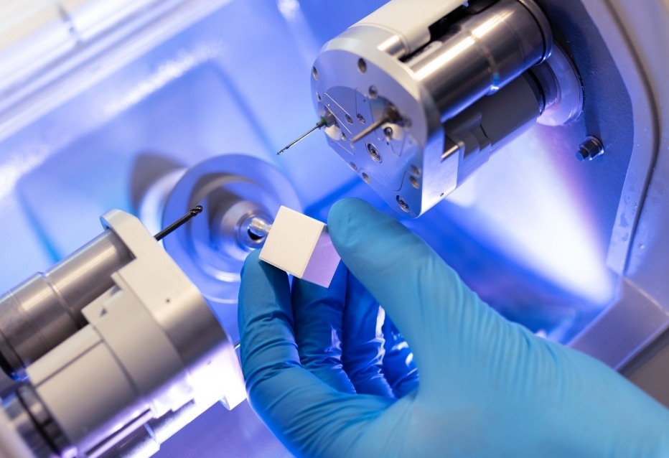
Input: Tell me the distance between the camera and the cylindrical holder at x=225, y=222. (in mm) Use a full sentence.
Output: Along the camera's viewing axis, the cylindrical holder at x=225, y=222 is 347 millimeters out.
Input: Looking at this photo, what's the depth of the white ceramic block at x=301, y=248, in mm? Use a full sentence.
Output: The depth of the white ceramic block at x=301, y=248 is 305 millimeters.
Input: How far are the metal pin at x=318, y=125 and the white ceramic block at x=301, y=248 from each other, in mm? Use a full sentence.
Output: The metal pin at x=318, y=125 and the white ceramic block at x=301, y=248 are 39 millimeters apart.
Input: What's the z-distance of the spot at pixel x=365, y=44 from the camera, in mm? Use a full sentence.
Output: The z-distance from the camera to the spot at pixel x=365, y=44 is 271 millimeters.
Input: Distance of the metal pin at x=318, y=125 from the lens, in mm? Use a full sentence.
Output: The z-distance from the camera to the metal pin at x=318, y=125 is 304 millimeters.
